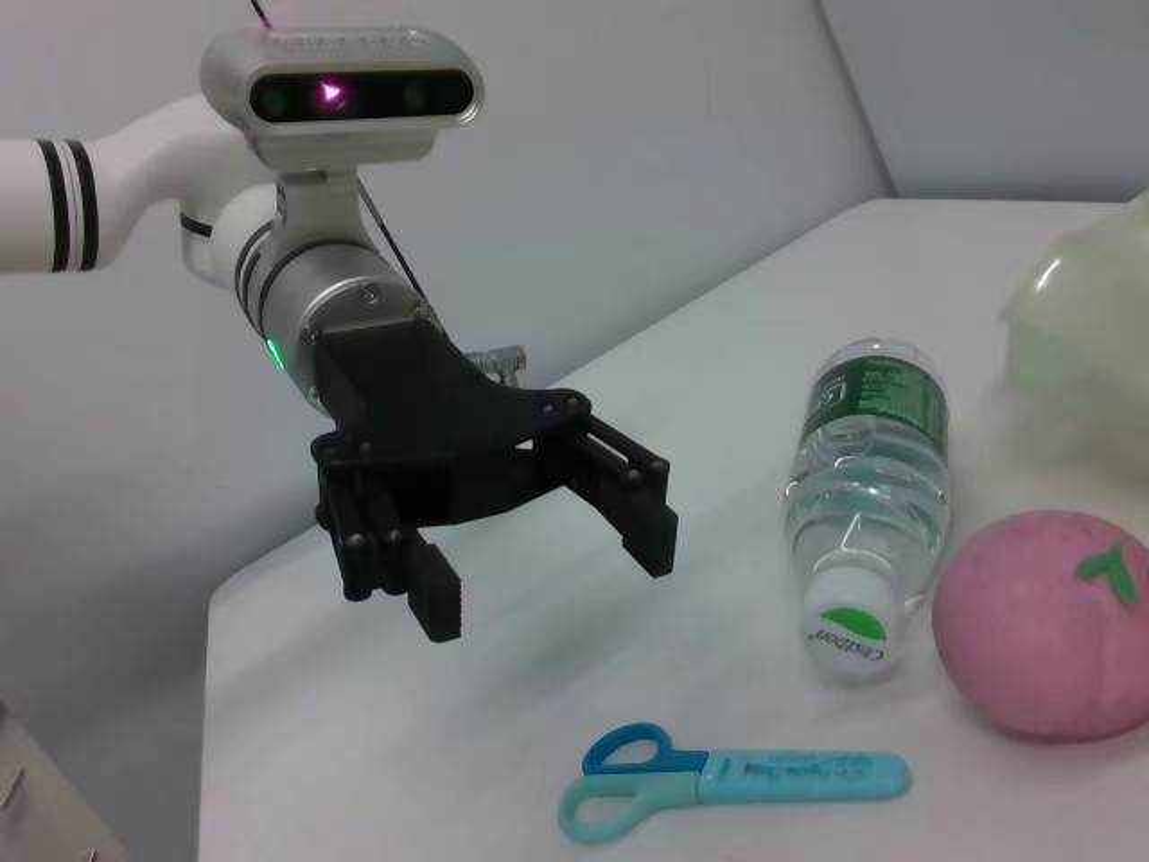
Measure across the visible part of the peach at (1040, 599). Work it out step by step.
Real size ≈ 6.4 cm
Opposite edges: (1040, 510), (1040, 738)
Apparent size = 738 - 510 = 228 px
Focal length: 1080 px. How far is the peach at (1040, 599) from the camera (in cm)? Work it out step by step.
Depth = focal length × real size / apparent size = 1080 × 6.4 / 228 = 30.3 cm
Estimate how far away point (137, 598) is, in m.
0.785
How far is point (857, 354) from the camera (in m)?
0.467
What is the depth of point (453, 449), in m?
0.363
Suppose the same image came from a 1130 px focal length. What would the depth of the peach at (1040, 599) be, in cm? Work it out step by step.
Depth = focal length × real size / apparent size = 1130 × 6.4 / 228 = 31.7 cm
